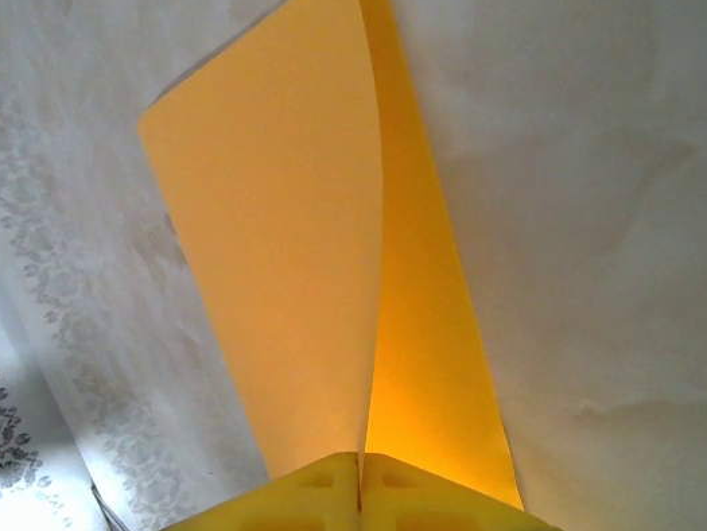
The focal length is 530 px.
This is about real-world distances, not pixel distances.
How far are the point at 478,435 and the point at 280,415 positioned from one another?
0.072m

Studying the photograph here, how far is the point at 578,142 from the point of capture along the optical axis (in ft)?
0.199

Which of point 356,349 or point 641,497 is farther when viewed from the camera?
point 356,349

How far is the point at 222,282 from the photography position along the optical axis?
0.468 feet

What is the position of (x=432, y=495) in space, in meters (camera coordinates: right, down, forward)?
(0.011, 0.032, 0.073)

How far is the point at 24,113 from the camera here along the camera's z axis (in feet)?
0.756

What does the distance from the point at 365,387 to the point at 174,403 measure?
0.480 feet

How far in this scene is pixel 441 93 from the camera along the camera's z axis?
72 millimetres

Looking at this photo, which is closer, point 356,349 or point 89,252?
point 356,349

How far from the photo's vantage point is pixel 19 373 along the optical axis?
59.4 cm

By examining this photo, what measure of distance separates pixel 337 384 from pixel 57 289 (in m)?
0.275

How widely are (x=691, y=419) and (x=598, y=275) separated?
20 millimetres

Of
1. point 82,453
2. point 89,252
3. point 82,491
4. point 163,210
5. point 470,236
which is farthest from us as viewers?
point 82,491

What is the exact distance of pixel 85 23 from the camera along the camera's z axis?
0.148 m

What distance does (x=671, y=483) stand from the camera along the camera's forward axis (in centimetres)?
6.7

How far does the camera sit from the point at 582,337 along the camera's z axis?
6.9cm

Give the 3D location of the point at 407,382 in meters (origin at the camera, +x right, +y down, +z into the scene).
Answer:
(0.010, 0.022, 0.099)

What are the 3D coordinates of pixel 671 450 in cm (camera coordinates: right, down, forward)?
(4.0, 2.3, 6.6)

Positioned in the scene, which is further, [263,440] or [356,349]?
[263,440]

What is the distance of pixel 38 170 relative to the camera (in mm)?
250

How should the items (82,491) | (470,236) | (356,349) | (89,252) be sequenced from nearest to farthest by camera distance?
(470,236) < (356,349) < (89,252) < (82,491)

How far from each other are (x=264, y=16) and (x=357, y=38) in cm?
2.4
